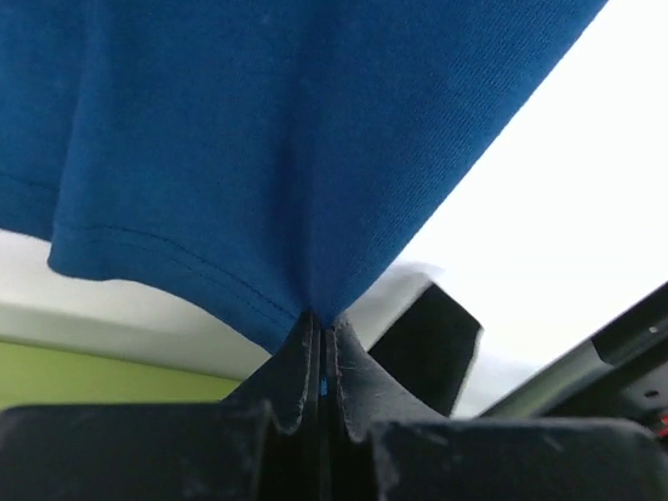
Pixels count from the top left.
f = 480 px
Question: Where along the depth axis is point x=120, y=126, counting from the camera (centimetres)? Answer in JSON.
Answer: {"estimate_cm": 13.6}

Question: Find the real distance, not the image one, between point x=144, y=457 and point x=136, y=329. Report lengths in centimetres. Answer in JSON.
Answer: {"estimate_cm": 19.1}

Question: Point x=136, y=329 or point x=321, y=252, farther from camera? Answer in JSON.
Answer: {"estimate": "point x=136, y=329"}

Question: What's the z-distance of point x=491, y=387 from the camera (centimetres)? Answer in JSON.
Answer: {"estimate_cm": 23.4}

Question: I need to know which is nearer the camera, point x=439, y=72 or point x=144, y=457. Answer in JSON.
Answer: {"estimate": "point x=144, y=457"}

